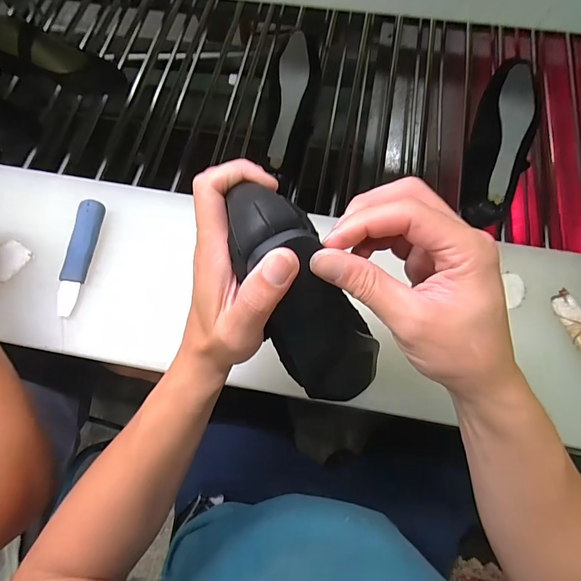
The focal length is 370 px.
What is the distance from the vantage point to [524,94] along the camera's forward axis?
1.783 ft

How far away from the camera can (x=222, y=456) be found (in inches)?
20.69

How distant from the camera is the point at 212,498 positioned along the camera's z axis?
501 mm

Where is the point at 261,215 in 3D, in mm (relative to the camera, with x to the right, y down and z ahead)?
(-17, -44, 215)

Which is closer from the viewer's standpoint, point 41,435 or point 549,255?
point 41,435

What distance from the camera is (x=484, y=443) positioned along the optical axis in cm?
24.6

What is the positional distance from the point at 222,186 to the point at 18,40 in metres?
0.62

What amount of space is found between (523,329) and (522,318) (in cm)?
1.4

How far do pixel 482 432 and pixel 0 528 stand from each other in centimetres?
41.9

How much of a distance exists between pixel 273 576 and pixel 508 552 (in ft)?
0.62

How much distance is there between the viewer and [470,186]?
56.8 cm

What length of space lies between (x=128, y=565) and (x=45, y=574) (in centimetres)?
6.2

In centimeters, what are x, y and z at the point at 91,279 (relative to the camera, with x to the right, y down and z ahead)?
(-25.8, -1.5, 47.6)

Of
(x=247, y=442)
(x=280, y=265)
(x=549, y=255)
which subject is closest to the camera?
(x=280, y=265)

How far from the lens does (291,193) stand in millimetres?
582

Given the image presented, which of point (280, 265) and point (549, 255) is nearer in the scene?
point (280, 265)

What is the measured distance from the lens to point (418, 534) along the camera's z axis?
0.59m

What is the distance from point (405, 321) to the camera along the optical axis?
0.684ft

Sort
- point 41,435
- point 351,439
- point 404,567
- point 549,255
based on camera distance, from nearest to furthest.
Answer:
point 404,567, point 41,435, point 549,255, point 351,439

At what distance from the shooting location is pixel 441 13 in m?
0.61

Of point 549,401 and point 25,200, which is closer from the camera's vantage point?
point 549,401

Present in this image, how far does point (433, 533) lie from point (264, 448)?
0.31 m

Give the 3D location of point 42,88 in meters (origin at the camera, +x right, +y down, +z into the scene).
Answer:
(-0.440, -0.358, 0.652)
